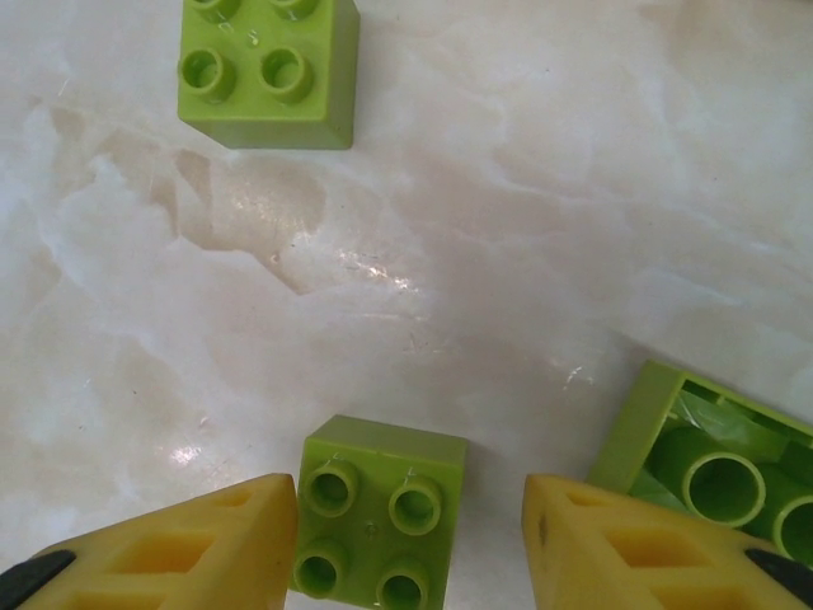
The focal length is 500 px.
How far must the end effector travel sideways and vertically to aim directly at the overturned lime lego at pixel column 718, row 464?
5.8 centimeters right and 0.6 centimeters up
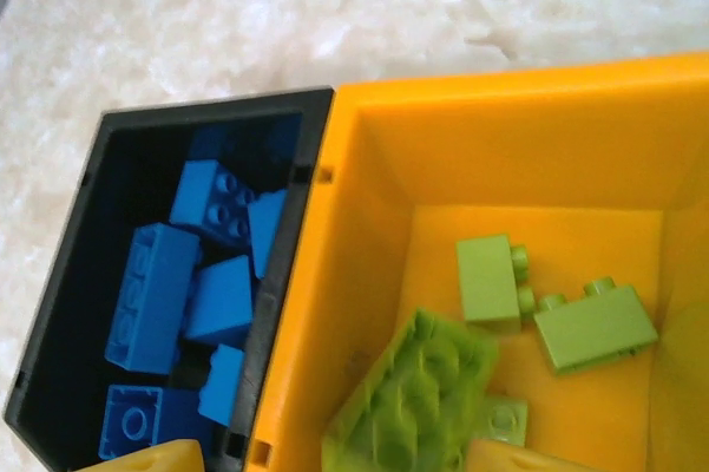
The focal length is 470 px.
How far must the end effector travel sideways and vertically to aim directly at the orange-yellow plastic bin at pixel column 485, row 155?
5.7 centimeters right and 4.2 centimeters up
